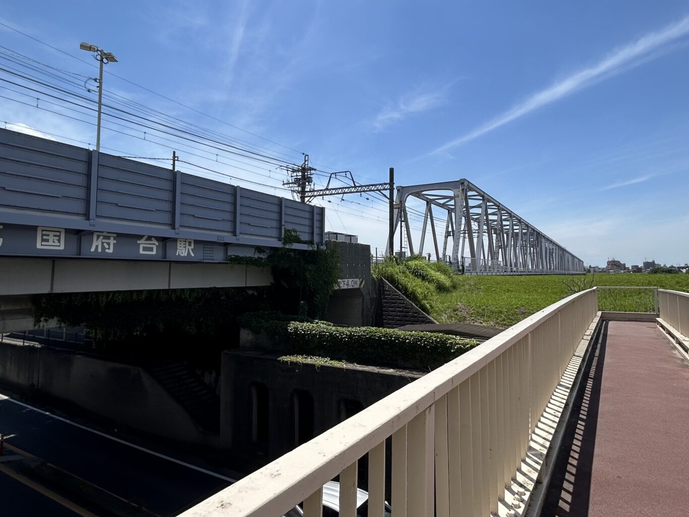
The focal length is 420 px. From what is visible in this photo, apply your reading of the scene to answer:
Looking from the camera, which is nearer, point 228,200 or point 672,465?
point 672,465

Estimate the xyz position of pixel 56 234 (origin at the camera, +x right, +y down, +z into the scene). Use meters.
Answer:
(-5.93, -0.49, 9.08)

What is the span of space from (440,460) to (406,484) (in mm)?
299

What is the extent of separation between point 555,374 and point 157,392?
53.9 feet

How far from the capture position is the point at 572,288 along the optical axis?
20573 mm

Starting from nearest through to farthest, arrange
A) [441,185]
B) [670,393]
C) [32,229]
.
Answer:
[670,393] → [32,229] → [441,185]

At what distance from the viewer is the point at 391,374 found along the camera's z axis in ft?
38.9

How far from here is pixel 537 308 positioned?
16.5 m

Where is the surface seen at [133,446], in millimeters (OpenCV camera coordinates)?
(-8124, 7264, 16780)

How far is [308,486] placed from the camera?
39.0 inches

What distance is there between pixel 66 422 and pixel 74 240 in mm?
13845

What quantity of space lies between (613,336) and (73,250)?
12.7 m

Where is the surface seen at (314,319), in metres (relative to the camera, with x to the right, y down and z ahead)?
(-1.15, 2.43, 16.84)

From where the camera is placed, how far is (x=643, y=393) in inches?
207

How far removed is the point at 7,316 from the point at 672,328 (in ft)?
55.2

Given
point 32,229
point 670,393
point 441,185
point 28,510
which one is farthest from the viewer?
point 441,185

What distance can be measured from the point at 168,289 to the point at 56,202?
5.46m

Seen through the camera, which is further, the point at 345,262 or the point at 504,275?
the point at 504,275

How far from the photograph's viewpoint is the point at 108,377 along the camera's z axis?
19.0 meters

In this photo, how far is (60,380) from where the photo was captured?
21.0 m

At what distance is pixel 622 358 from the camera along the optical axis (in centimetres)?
741

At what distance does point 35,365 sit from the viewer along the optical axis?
73.8 feet

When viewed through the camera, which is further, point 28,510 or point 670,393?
point 28,510
